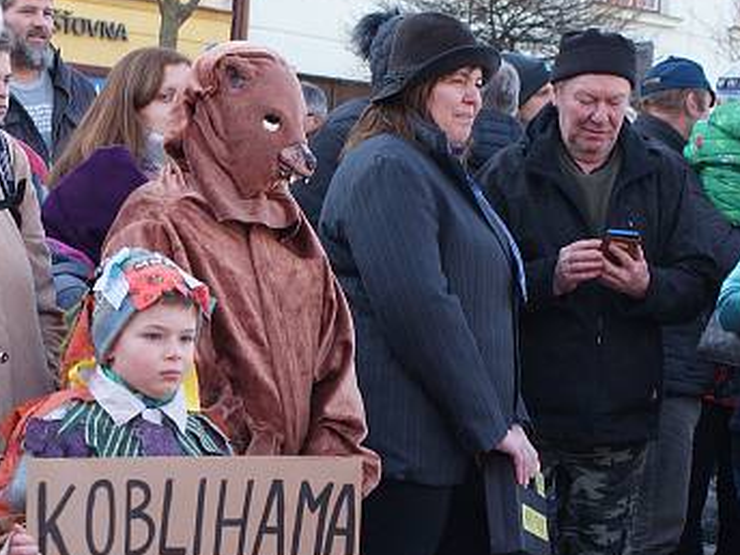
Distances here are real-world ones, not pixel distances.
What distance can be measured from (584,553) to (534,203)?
1089 mm

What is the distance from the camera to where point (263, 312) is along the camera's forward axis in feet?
16.0

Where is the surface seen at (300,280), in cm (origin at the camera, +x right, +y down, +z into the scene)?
(-17, 1, 496)

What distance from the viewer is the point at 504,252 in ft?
18.8

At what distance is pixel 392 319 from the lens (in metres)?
5.39

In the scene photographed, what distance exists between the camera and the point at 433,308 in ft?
17.6

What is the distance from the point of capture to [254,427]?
15.8 feet

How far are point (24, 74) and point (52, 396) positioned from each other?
350 cm

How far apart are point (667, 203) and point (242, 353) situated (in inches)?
85.0

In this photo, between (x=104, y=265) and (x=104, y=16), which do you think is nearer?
(x=104, y=265)

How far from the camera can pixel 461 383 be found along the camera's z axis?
17.6ft

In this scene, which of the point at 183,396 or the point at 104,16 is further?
the point at 104,16

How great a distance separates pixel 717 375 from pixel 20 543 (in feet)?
17.2

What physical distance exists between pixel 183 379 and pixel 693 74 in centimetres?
438

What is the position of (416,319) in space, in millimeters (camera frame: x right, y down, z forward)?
(120, 109, 5353)

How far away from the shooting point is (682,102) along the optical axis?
8420mm

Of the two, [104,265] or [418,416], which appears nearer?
[104,265]

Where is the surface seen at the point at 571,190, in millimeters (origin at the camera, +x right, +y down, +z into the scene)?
(619, -267, 6398)

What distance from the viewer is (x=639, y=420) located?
6.27 metres

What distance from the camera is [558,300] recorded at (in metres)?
6.30

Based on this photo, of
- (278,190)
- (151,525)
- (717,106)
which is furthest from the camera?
(717,106)

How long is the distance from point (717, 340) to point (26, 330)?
2746 millimetres

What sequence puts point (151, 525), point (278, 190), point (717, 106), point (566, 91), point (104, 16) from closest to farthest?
point (151, 525), point (278, 190), point (566, 91), point (717, 106), point (104, 16)
